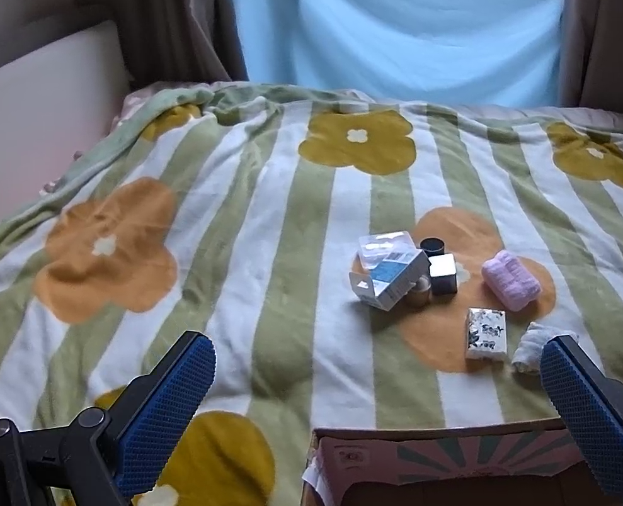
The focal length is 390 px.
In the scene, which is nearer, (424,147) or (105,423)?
(105,423)

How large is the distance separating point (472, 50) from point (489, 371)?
1.035 m

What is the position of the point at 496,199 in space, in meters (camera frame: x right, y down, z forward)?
(0.322, -0.092, 0.621)

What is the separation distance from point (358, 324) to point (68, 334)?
393 mm

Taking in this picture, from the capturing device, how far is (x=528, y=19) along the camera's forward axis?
2.943ft

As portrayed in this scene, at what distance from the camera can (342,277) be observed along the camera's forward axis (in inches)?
20.82

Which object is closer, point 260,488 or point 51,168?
point 260,488

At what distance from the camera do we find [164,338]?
470mm

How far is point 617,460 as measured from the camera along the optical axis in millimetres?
55

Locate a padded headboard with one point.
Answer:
[20, 118]

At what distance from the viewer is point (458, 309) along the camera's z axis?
45.9cm

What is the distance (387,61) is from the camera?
1.108 m

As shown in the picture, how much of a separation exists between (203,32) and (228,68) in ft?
0.630

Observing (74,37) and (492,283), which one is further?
(74,37)

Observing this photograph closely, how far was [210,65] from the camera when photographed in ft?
3.354

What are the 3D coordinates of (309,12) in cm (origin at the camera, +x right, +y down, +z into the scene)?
(-3.4, -74.5, 105.3)

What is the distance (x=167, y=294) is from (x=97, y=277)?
0.115 meters

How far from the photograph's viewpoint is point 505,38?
0.963m
